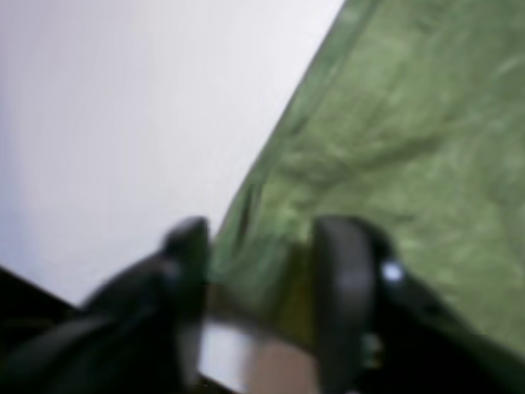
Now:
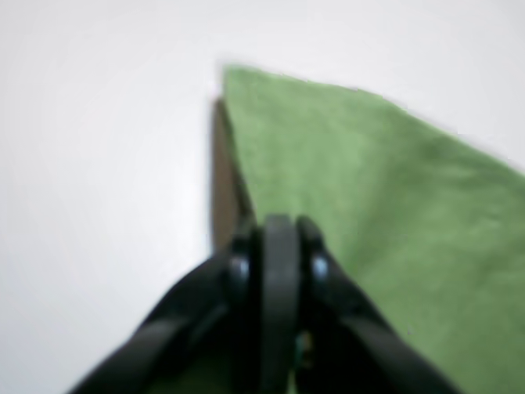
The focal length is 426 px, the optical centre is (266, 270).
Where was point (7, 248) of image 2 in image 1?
out of view
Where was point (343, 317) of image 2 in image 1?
on the gripper
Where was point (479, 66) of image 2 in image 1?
out of view
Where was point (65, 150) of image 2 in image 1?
out of view
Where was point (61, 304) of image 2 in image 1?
out of view
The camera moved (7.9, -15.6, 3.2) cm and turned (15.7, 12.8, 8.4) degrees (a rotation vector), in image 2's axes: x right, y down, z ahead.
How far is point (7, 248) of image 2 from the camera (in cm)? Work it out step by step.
Same point in image 1: out of view, so can't triangulate
Depth by eye: about 14.9 cm
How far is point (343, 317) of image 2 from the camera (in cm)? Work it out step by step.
Same point in image 1: it moves with the camera, so can't triangulate
Depth by eye: about 8.6 cm
